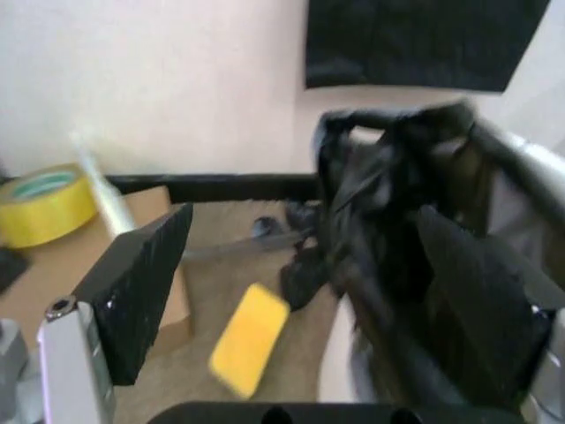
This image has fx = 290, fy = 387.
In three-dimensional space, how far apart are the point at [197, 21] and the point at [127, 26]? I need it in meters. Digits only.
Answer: 0.085
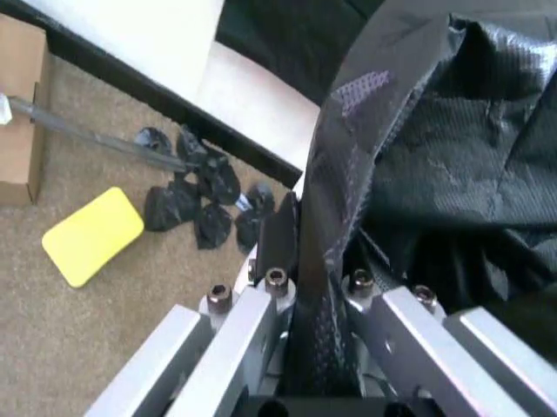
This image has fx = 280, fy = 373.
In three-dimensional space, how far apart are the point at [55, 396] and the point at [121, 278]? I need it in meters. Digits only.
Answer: 0.129
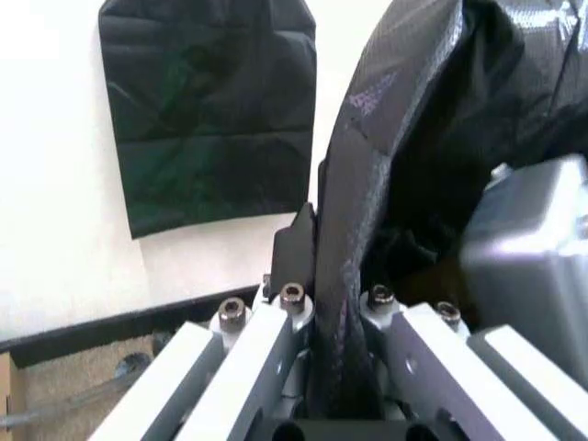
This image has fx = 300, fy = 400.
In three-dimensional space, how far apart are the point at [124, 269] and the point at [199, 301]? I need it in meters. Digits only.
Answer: 0.156
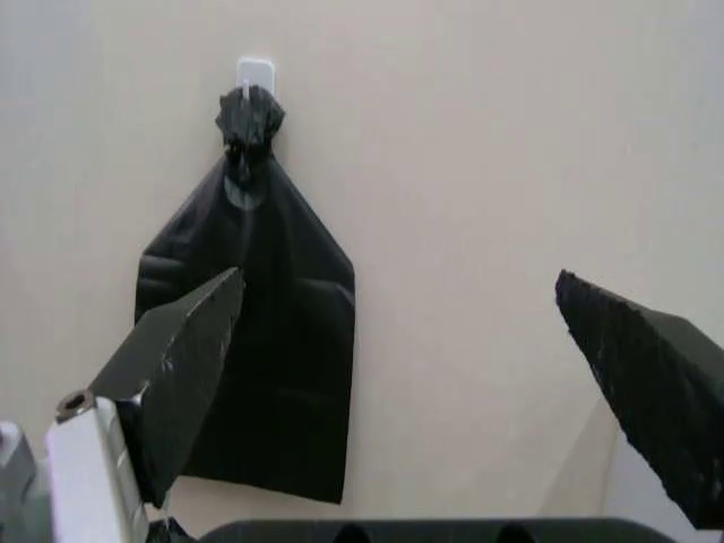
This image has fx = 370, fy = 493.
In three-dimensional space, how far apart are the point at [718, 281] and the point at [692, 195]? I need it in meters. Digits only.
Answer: 0.098
